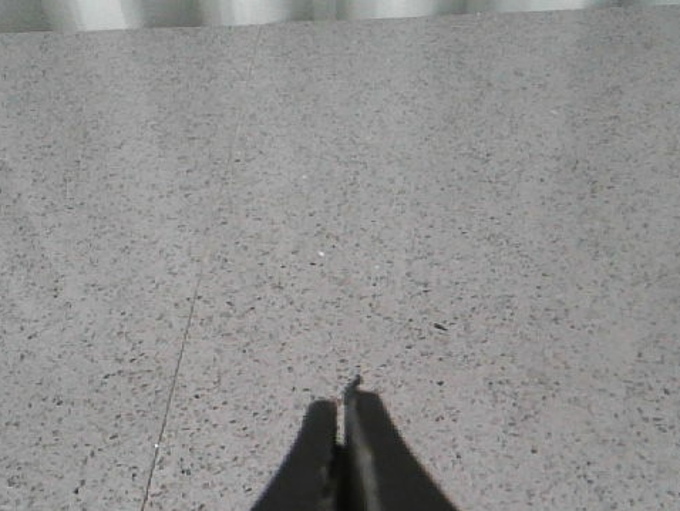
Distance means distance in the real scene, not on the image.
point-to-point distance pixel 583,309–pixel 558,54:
0.275 metres
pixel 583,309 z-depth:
0.341 metres
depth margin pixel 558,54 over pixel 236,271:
0.170 metres
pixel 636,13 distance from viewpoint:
0.592 metres
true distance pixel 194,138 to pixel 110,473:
0.254 metres
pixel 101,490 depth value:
0.280 metres
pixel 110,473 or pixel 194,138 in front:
pixel 110,473
